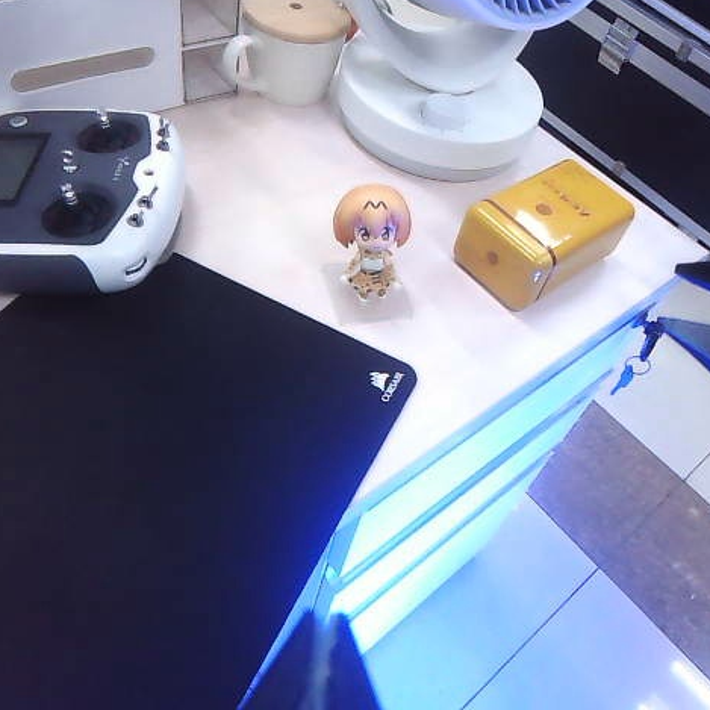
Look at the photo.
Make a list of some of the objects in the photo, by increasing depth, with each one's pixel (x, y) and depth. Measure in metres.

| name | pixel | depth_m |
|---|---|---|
| anime figurine | [374, 218] | 0.471 |
| yellow metal tin box | [523, 241] | 0.533 |
| white mug | [283, 71] | 0.656 |

